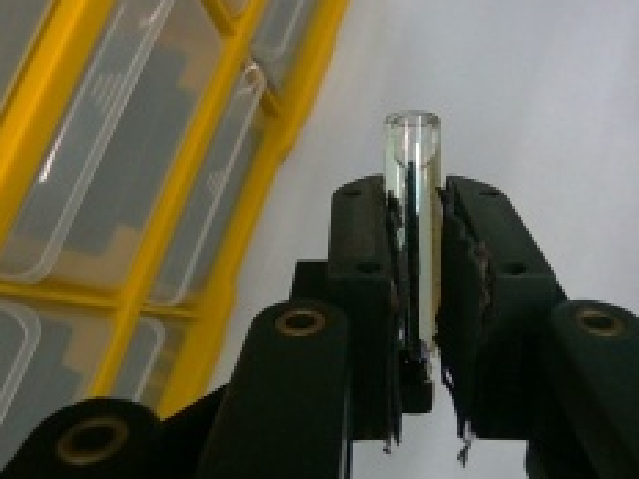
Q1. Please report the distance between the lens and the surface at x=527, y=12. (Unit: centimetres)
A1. About 36 centimetres

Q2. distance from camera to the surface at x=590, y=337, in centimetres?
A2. About 7 centimetres

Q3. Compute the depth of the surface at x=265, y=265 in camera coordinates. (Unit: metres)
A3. About 0.36 metres

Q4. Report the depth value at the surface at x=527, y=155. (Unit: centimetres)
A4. About 35 centimetres

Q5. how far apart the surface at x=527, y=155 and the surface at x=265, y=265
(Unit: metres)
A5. About 0.17 metres

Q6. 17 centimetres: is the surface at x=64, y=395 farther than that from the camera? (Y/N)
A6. Y

